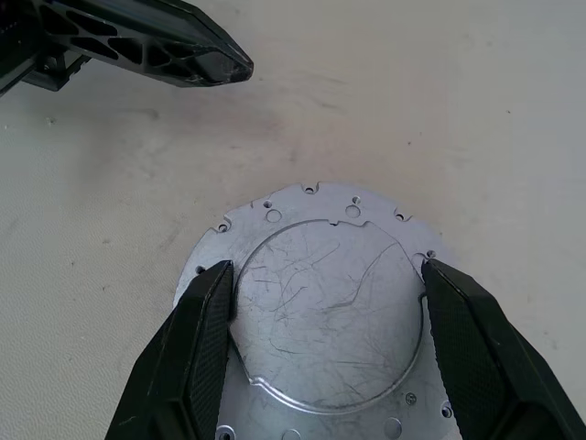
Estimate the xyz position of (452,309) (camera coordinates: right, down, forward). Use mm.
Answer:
(38, 22, 84)

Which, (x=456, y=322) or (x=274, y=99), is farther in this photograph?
(x=274, y=99)

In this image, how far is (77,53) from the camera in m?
0.139

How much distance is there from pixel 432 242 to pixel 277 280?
2.01 inches

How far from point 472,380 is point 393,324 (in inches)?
1.11

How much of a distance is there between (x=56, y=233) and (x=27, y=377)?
53mm

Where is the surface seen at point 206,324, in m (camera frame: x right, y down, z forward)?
(-0.018, 0.023, 0.077)

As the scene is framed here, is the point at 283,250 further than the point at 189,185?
No

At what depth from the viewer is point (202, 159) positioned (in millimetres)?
169

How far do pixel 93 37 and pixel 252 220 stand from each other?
8.5 centimetres

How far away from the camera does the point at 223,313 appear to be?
9.2cm

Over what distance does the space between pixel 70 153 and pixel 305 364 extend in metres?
0.140

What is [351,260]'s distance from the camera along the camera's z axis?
0.106 metres

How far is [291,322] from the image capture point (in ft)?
0.319

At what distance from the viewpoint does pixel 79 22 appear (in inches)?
4.65

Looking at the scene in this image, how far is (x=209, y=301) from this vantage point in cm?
8.2

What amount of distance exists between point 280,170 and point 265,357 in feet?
0.322

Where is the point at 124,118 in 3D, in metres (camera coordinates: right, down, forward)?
(-0.080, -0.047, 0.173)

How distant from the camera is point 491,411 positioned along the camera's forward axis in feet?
0.219

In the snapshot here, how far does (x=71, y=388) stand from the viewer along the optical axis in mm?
118

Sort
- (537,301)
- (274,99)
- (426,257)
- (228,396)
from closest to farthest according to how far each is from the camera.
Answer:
(228,396)
(426,257)
(537,301)
(274,99)

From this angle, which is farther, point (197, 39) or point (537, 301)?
point (537, 301)

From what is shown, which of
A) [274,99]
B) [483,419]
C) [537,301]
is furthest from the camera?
[274,99]
